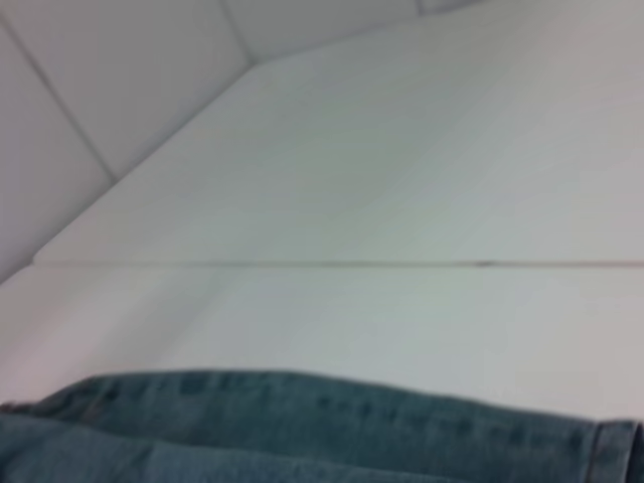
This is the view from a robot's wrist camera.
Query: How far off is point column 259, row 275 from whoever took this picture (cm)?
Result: 56 centimetres.
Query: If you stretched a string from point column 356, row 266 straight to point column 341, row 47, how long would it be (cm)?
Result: 65 centimetres.
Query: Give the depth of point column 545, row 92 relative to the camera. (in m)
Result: 0.60 metres.
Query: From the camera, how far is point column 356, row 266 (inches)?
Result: 20 inches.
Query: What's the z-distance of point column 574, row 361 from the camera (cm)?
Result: 33 centimetres.
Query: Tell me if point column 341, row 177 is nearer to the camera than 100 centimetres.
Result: Yes.
